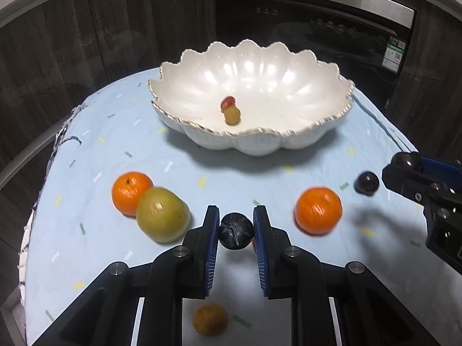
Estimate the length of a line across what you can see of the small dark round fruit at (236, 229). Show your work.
Actual span ≈ 2.1 cm
Edges: (232, 250), (240, 213)
Apparent span = sqrt((240 - 232)^2 + (250 - 213)^2) = 38 px
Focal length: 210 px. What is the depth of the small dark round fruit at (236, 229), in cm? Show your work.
Depth = focal length * actual span / apparent span = 210 * 2.1 / 38 = 11.6 cm
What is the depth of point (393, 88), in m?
0.395
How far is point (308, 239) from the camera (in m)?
0.178
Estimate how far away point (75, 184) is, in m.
0.217
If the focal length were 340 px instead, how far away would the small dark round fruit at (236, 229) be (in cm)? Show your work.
Depth = focal length * actual span / apparent span = 340 * 2.1 / 38 = 18.8 cm
